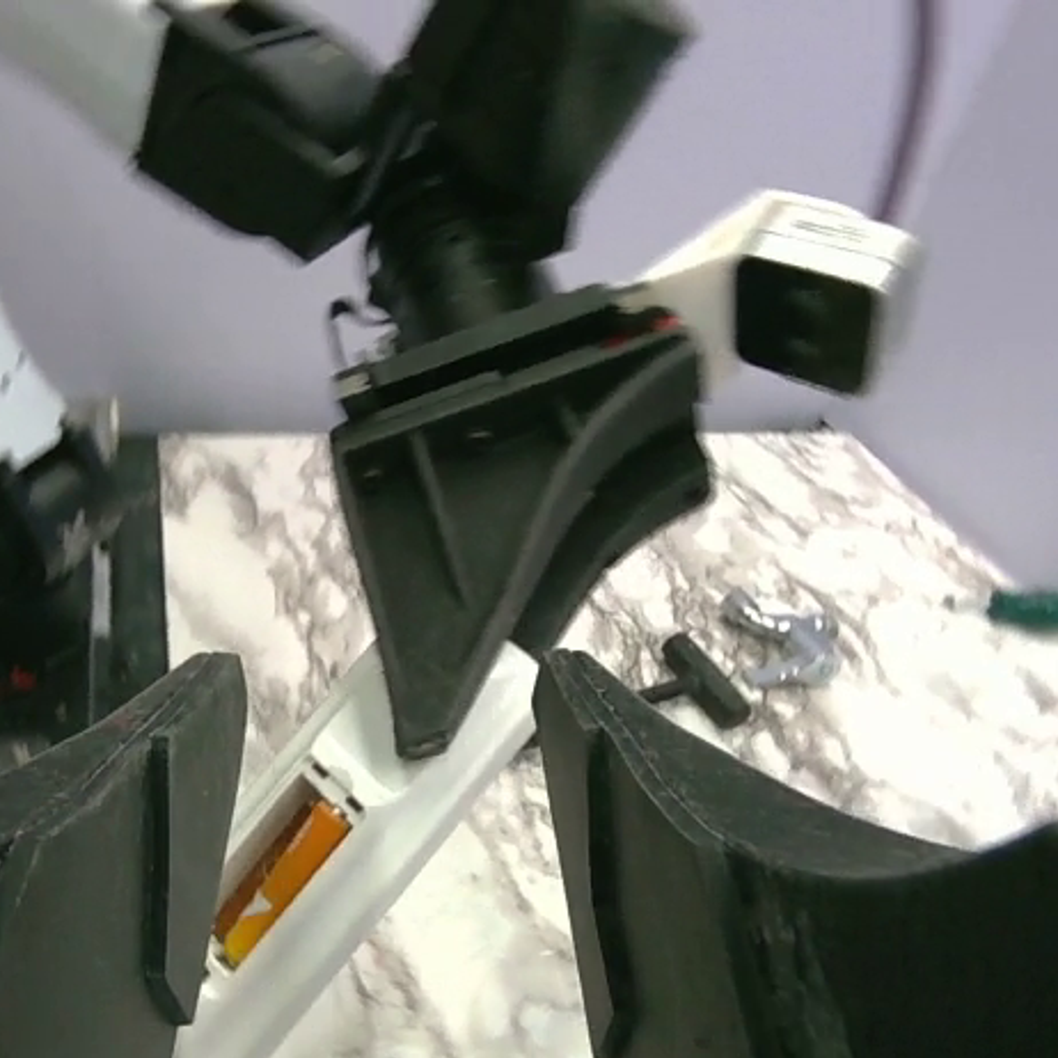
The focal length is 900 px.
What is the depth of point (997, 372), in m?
0.791
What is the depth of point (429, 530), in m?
0.233
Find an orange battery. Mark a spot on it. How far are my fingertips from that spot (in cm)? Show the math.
Where the fingertips would meet: pixel (390, 673), depth: about 14.9 cm
Orange battery: pixel (312, 837), depth: about 21.6 cm
Ahead = object depth - fingertip depth = 21.6 - 14.9 = 6.7 cm
Right of the fingertips: about -2.2 cm
Down from the fingertips: about 4.8 cm
Distance = sqrt(ahead^2 + right^2 + down^2) = sqrt(6.7^2 + (-2.2)^2 + 4.8^2) = 8.5 cm
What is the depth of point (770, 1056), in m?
0.059
